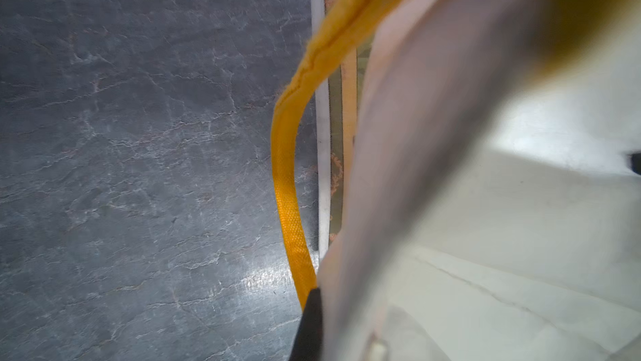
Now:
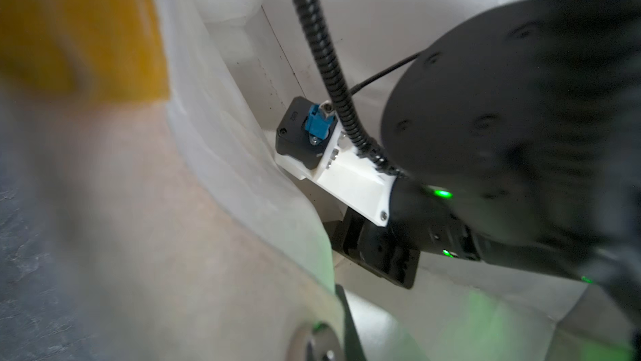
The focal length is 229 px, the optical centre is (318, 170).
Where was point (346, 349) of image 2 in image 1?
moved
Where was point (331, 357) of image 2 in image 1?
moved
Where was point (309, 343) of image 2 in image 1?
moved
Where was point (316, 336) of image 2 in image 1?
moved
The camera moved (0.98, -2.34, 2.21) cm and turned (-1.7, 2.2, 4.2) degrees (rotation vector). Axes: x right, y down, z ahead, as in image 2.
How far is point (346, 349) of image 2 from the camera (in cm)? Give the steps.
Same point in image 1: it moved, so can't triangulate
Estimated depth: about 7.2 cm
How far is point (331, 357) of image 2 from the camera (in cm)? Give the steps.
Same point in image 1: it moved, so can't triangulate
Estimated depth: about 6.3 cm
